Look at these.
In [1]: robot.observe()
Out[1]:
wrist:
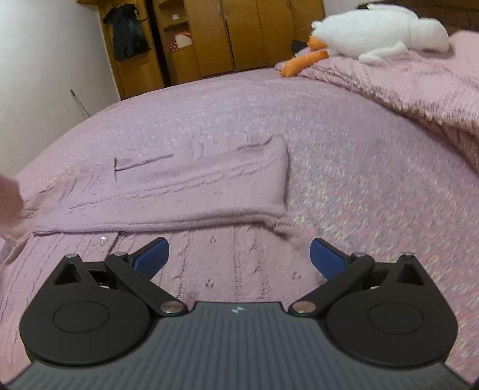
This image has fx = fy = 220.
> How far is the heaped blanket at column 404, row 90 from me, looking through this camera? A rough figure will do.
39 cm
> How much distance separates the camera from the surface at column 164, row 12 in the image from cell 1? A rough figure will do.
209 cm
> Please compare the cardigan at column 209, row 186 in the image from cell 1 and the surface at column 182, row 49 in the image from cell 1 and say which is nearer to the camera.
the cardigan at column 209, row 186 in the image from cell 1
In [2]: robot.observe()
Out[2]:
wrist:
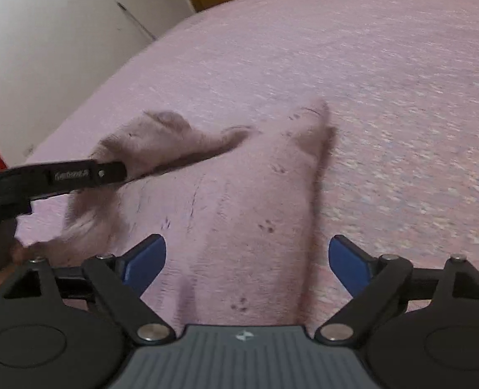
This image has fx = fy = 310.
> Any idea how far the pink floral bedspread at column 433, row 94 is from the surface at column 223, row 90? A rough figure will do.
36 cm
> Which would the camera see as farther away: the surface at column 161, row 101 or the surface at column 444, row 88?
the surface at column 161, row 101
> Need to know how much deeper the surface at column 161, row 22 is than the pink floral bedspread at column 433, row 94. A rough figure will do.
239 cm
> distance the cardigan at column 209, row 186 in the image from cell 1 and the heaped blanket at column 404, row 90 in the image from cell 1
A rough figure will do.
49 cm
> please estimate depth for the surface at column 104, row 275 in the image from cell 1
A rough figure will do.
8 cm
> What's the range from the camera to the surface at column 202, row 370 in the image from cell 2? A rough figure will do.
5 cm
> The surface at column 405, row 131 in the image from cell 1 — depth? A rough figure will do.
34 cm
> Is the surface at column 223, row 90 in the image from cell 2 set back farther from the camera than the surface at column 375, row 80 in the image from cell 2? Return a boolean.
true
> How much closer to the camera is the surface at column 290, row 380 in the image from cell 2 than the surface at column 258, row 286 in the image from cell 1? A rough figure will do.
12 cm
